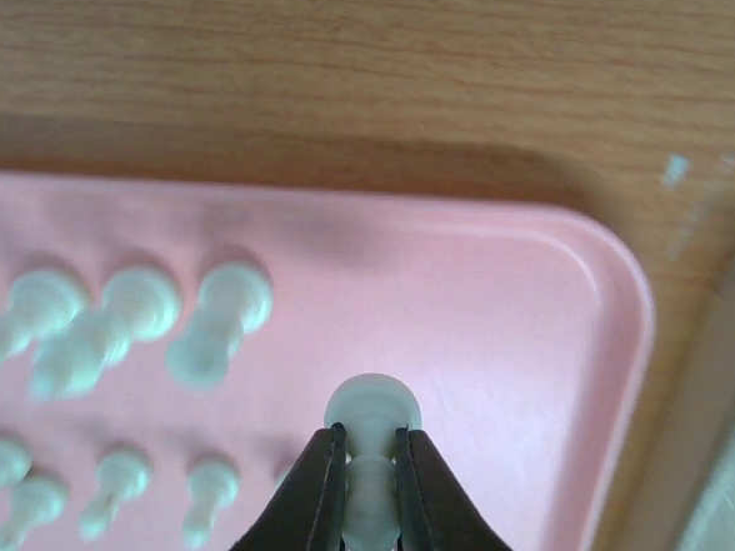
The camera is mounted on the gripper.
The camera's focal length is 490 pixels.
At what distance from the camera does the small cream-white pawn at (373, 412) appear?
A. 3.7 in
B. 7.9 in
A
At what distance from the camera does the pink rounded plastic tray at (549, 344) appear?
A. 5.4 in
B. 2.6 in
A
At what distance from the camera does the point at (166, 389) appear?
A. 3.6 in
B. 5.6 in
B
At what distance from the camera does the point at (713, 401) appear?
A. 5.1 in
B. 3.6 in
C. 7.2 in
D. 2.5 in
A
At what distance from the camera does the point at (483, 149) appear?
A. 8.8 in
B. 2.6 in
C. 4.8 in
C
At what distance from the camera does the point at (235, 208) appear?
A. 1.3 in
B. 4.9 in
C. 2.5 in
B
